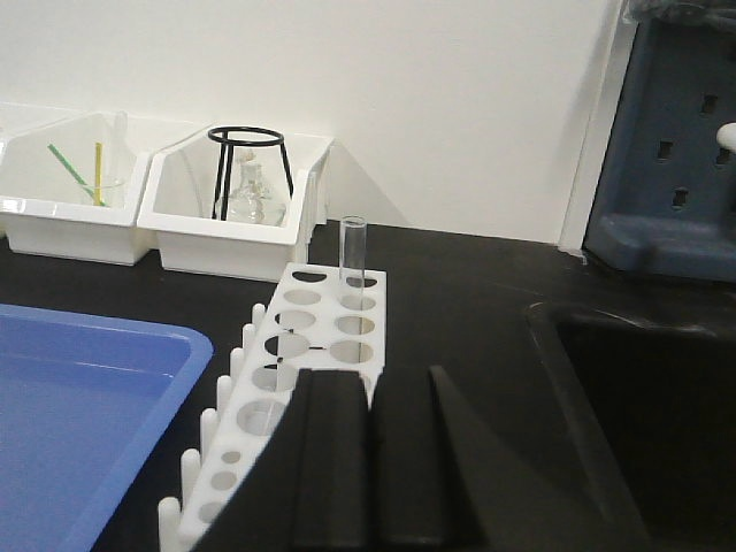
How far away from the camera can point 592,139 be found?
27.55 inches

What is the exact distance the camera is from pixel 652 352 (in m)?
0.570

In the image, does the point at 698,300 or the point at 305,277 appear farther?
the point at 698,300

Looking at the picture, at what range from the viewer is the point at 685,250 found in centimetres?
64.2

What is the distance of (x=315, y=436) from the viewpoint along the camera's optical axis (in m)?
0.089

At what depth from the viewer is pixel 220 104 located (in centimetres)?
72.9

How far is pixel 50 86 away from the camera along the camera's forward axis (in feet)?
2.416

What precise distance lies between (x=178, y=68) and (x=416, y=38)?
297 millimetres

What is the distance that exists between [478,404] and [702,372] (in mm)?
293

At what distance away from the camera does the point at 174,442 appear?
35.7cm

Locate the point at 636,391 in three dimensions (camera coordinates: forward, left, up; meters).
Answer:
(0.583, -0.276, -0.136)

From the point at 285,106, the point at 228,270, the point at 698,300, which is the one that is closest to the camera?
the point at 228,270

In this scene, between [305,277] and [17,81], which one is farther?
[17,81]

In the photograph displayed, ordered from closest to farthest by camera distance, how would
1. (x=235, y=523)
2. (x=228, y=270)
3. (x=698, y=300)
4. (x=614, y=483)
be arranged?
1. (x=235, y=523)
2. (x=614, y=483)
3. (x=228, y=270)
4. (x=698, y=300)

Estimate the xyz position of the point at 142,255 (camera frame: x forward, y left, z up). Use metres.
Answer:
(0.596, 0.232, 0.002)

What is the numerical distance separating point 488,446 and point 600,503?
309mm

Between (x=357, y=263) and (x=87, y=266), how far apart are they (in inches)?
14.41

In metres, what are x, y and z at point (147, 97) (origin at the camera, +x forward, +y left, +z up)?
(0.733, 0.278, 0.206)

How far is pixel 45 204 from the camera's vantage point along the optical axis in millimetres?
552

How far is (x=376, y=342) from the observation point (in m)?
0.307

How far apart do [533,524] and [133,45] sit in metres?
0.769

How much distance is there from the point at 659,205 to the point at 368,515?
2.411ft
